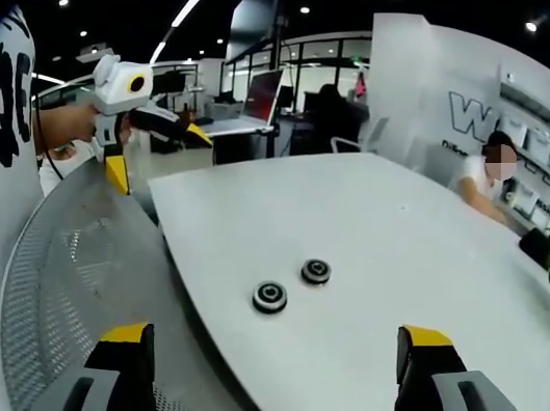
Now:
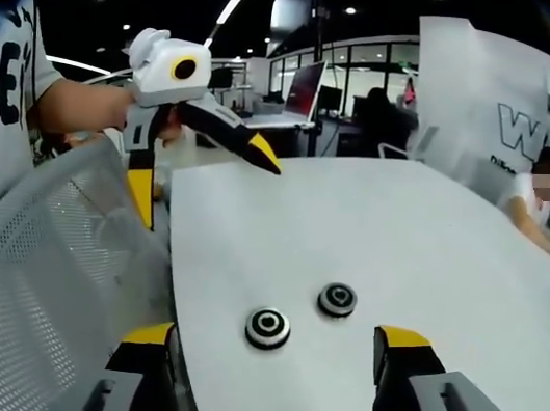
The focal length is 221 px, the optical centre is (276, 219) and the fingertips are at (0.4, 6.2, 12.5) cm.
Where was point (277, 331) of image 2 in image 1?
[277, 298]
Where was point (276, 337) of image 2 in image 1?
[278, 303]
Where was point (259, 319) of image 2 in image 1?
[263, 290]
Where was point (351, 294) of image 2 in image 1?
[326, 266]
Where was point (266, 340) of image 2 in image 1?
[271, 306]
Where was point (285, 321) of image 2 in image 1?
[282, 290]
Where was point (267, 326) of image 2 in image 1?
[270, 295]
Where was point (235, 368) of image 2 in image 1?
[251, 330]
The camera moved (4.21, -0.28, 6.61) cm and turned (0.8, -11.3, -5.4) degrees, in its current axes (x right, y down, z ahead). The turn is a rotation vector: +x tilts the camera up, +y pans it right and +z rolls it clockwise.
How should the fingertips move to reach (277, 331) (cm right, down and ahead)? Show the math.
Same point in image 1: (277, 298)
Lens distortion: small
With the camera's turn undone = (277, 298) rotated by (-0.8, 11.3, 5.4) degrees = (313, 305)
Shift in x = 313 - 277 = 36 px
Pixels from centre = 313 - 276 = 37 px
Depth = (focal length · move right - pixels from centre · move ahead) / shift = (221 · 4.21 - 37 · 6.61) / 36 = (930.41 - 244.57) / 36 = 685.84 / 36 = 19.1 cm
Right of the camera ≈ 0.1 cm
Down from the camera ≈ 10.7 cm
From the fingertips = (right, down, depth) - fingertips = (0.1, 10.7, 19.1) - (0.4, 6.2, 12.5) = (-0.3, 4.5, 6.6) cm
Between the fingers? no
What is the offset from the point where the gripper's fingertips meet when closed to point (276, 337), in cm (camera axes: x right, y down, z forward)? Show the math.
Same point in image 1: (278, 303)
Lens distortion: large, but it mostly cancels out here
With the camera's turn undone = (278, 303) rotated by (-0.8, 11.3, 5.4) degrees = (314, 310)
Shift in x = 314 - 276 = 38 px
Pixels from centre = 314 - 276 = 38 px
Depth = (focal length · move right - pixels from centre · move ahead) / shift = (221 · 4.21 - 38 · 6.61) / 38 = (930.41 - 251.18) / 38 = 679.23 / 38 = 17.9 cm
Right of the camera ≈ 0.1 cm
Down from the camera ≈ 10.6 cm
From the fingertips = (right, down, depth) - fingertips = (0.1, 10.6, 17.9) - (0.4, 6.2, 12.5) = (-0.3, 4.4, 5.4) cm
Between the fingers? no
